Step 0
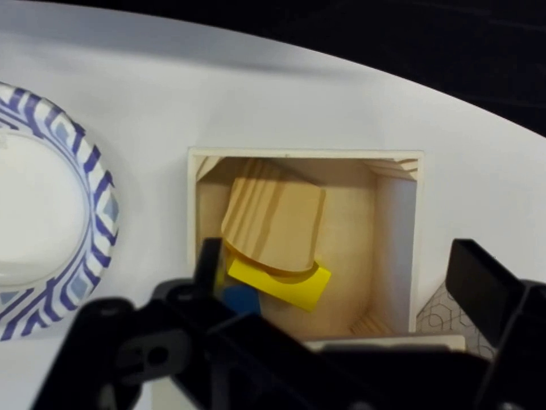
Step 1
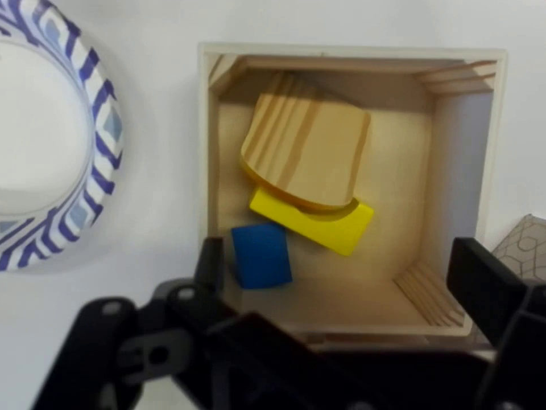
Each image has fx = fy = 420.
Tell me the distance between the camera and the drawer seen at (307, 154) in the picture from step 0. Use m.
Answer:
Approximately 0.225m.
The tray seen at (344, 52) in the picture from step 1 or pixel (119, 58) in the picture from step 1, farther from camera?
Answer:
Pixel (119, 58) in the picture from step 1 is more distant.
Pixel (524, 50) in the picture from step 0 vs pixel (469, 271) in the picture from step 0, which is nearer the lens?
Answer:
That would be pixel (469, 271) in the picture from step 0.
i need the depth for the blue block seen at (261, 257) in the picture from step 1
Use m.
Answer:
Approximately 0.233m.
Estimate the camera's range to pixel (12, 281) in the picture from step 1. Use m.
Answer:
Approximately 0.249m.
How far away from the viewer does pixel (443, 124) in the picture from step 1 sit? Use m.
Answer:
Estimated at 0.227m.
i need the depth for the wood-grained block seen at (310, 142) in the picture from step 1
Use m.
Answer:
Maybe 0.213m.
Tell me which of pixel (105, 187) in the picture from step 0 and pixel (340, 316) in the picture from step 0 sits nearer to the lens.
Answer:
Pixel (105, 187) in the picture from step 0 is the nearer one.
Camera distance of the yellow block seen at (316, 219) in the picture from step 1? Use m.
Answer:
Roughly 0.218m from the viewpoint.
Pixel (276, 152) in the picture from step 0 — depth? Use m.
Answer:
It's 0.224m away.
